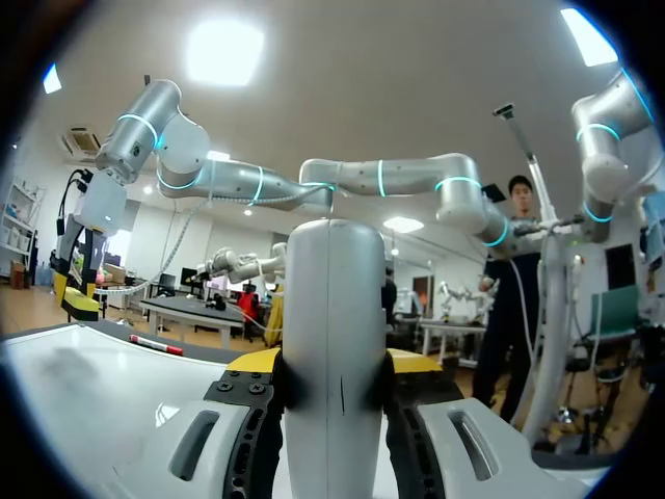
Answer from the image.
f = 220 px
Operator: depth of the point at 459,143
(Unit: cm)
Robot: 195 cm
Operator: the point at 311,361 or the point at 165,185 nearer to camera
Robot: the point at 311,361
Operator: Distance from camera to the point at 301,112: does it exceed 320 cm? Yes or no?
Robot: no
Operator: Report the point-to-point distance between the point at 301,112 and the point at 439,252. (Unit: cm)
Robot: 431 cm
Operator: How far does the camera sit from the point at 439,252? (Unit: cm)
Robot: 487 cm
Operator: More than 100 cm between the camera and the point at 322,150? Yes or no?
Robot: yes
